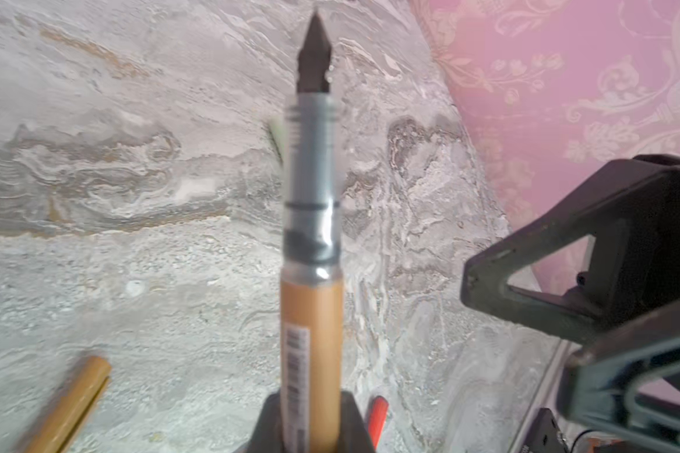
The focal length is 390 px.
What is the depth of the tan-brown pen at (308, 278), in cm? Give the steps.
Physical span ~ 1.1 cm
Edge pixels: (281, 278), (341, 278)
Span in pixels = 341 - 281 = 60 px
Depth = focal length * physical span / span in pixels = 390 * 1.1 / 60 = 7.2 cm
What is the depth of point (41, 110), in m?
0.25
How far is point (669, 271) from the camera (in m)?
0.14
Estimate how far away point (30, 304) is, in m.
0.21
